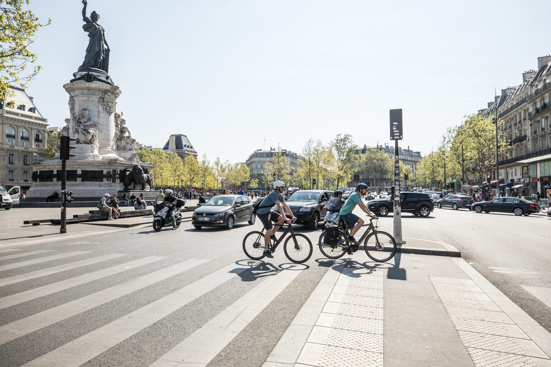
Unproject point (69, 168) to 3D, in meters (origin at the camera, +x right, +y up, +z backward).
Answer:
(-17.37, 1.31, -29.22)

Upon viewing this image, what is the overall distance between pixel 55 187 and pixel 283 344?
32658mm

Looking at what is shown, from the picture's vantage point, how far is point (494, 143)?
46855mm

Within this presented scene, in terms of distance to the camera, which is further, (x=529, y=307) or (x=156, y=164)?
(x=156, y=164)

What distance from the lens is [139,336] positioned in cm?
366

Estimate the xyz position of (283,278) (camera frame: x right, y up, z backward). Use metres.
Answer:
(0.14, -1.68, -6.12)

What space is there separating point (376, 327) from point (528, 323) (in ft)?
6.10

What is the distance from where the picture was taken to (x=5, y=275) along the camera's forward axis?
6.20m

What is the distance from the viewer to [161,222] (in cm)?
1383

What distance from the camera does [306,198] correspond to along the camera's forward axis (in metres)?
15.2

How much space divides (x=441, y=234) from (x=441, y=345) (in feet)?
33.9

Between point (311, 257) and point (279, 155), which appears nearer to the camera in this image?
point (311, 257)

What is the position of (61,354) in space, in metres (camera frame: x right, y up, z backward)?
(-2.01, -1.61, -3.25)

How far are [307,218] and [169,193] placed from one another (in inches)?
226

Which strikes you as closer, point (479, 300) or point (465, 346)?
point (465, 346)

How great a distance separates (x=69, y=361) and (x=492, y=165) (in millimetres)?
60036

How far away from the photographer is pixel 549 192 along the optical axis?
101 feet

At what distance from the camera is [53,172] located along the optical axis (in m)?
30.0

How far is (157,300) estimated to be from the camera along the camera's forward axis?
190 inches

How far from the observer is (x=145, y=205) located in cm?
2507

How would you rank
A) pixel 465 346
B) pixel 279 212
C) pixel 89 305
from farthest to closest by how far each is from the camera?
pixel 279 212
pixel 89 305
pixel 465 346

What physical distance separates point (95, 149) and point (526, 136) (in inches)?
2079

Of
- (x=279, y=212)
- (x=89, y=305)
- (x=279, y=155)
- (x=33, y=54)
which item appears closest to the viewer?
(x=89, y=305)
